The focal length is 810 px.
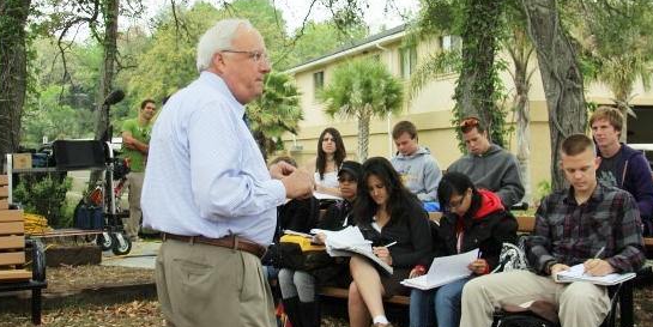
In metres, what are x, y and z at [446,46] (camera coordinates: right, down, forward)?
(3.27, -3.20, 22.22)

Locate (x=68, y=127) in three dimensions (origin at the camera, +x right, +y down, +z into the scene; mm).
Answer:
(-19120, -2667, 60370)

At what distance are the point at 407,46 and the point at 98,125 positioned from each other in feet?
38.4

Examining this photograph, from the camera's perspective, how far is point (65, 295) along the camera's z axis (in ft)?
22.8

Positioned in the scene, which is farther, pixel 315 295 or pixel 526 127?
pixel 526 127

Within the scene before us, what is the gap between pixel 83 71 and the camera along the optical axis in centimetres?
4130

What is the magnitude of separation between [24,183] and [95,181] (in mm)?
1173

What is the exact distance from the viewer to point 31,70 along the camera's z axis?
12.0 metres

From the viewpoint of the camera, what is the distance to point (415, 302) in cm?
486

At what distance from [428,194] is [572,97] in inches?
57.5

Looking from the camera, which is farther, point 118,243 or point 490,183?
point 118,243

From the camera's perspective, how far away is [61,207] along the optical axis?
12.0 metres

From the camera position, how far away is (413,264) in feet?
17.4

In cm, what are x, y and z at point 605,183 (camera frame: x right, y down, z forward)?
(181, 13, 526)

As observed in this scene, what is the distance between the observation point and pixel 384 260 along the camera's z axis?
5238mm

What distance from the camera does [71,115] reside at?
60.6m

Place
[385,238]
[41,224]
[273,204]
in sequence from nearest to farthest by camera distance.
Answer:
[273,204] → [385,238] → [41,224]

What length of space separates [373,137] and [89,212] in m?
21.9

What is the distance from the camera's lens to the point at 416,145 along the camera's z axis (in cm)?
711

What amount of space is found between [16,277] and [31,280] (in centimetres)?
15

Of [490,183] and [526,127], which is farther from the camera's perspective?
[526,127]

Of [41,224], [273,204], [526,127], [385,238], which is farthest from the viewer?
[526,127]

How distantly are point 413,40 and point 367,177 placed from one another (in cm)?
1580
